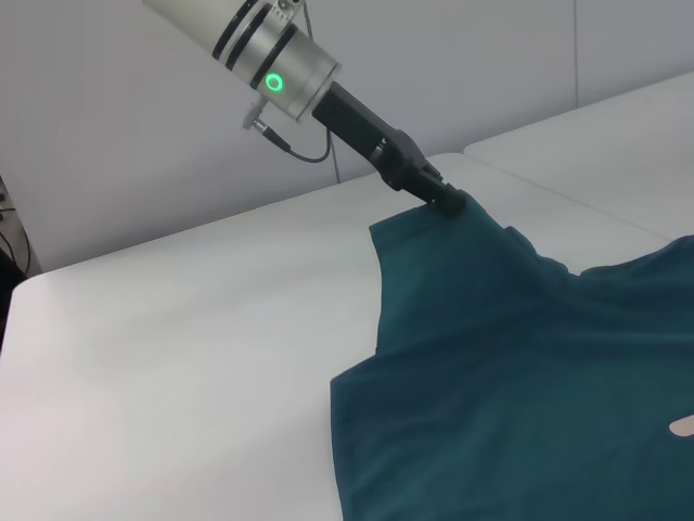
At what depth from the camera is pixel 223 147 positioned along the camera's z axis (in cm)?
83.5

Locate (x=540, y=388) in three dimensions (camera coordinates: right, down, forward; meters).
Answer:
(0.124, 0.084, 0.439)

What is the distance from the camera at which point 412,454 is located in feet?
1.337

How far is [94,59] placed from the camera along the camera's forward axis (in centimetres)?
73.6

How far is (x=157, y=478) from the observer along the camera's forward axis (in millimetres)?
439

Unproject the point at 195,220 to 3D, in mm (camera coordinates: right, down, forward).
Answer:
(-205, -53, 856)

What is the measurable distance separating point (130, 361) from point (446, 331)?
27.7 cm

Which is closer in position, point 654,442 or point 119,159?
point 654,442

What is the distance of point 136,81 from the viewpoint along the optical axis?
0.762 meters

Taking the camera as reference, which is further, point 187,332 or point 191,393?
point 187,332

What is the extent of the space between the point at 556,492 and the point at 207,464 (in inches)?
8.79

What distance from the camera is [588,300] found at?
1.686 feet

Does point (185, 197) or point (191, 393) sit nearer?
point (191, 393)

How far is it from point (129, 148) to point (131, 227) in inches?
3.96

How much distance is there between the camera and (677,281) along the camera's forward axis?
52.2 centimetres

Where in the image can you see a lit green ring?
(273,81)

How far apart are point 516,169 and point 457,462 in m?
0.496

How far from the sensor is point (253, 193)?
0.875m
